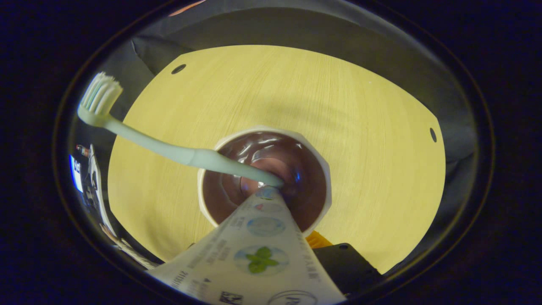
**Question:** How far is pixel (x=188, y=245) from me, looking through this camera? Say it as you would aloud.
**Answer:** sixteen centimetres

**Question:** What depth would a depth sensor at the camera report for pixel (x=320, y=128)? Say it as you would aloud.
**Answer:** twenty centimetres

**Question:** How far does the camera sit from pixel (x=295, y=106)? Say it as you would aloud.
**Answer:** twenty-one centimetres

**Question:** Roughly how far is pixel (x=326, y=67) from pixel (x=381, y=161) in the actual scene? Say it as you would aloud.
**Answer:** twenty-six centimetres

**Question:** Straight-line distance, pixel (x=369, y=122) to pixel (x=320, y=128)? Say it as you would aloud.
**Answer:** twelve centimetres

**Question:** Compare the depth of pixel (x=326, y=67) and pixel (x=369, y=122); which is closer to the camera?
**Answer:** pixel (x=369, y=122)

